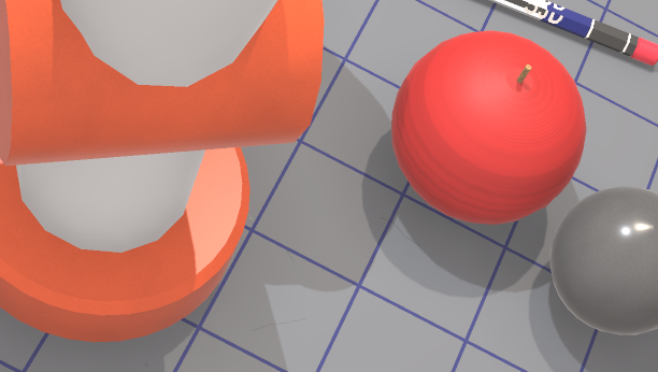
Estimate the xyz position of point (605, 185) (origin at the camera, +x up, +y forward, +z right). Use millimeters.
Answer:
(0, 672, 130)

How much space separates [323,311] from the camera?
0.606 meters

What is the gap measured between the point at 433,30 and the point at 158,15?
31.5 centimetres

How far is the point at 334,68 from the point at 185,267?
0.485 feet

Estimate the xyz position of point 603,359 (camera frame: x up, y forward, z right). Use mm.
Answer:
(-76, 628, 120)

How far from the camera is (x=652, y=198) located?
1.971ft

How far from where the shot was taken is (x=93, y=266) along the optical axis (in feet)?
1.810

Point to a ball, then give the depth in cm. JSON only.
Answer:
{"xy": [625, 260], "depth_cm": 58.5}

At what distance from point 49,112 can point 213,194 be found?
0.487 feet

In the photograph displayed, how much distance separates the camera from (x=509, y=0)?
27.60 inches

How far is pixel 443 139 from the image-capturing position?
0.588 m

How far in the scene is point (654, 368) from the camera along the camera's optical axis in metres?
0.632

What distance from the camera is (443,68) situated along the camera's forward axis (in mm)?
597

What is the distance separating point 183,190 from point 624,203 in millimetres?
185

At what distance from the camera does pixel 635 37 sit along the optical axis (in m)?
0.707

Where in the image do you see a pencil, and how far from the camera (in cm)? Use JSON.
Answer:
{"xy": [544, 11], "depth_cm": 70.1}
